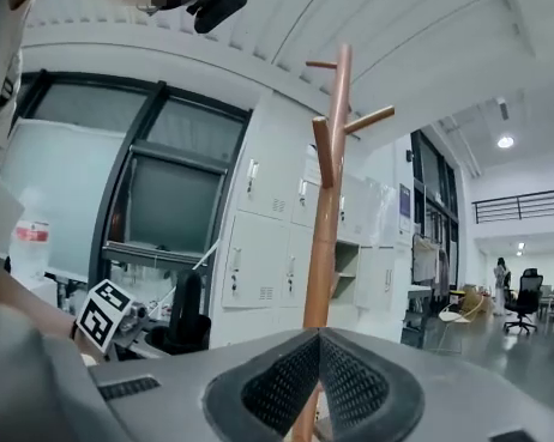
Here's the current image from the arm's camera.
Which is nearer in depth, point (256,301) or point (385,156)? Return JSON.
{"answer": "point (256,301)"}
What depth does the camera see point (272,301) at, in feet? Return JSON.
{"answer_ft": 2.9}
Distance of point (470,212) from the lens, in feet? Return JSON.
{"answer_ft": 12.7}
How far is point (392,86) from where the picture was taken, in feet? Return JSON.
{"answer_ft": 4.3}
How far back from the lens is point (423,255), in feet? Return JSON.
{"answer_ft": 6.9}
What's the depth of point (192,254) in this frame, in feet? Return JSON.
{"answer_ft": 5.2}
